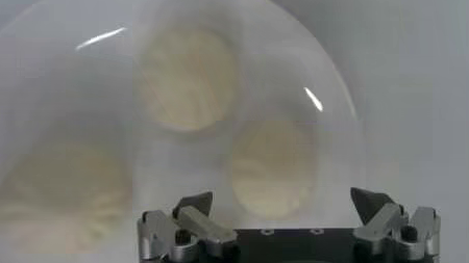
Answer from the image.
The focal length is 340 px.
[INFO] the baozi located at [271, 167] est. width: 3.0 inches
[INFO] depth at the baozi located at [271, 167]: 11.8 inches
